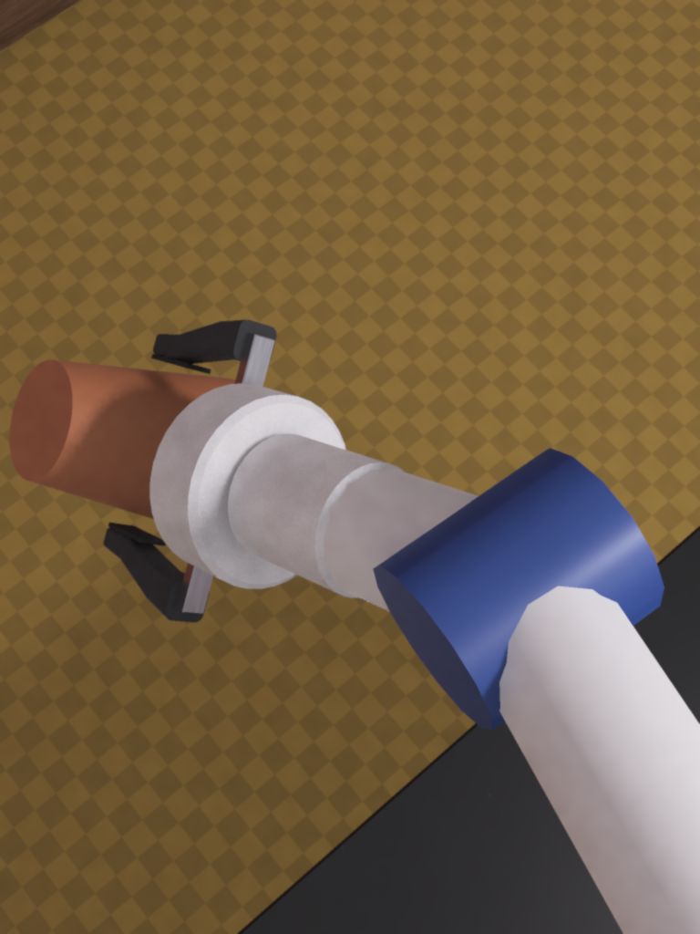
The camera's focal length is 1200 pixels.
How much distance separates the camera from the spot at pixel (167,762)? A rough figure will do. Answer: 5 feet
For this image, determine the depth of the spot at pixel (429,67). A rough figure will do. Answer: 7 feet
i need the depth for the spot at pixel (406,88)
A rough figure will do. Answer: 7 feet
Tell which is farther away: the spot at pixel (180,563) or the spot at pixel (271,422). Answer: The spot at pixel (180,563)
Estimate how far from the lens the spot at pixel (456,57) is. A rough figure will do. Answer: 7 feet
I need the actual distance from the spot at pixel (271,422) to the spot at pixel (429,67), not the on-screen one. A rough figure will do. Answer: 6 feet
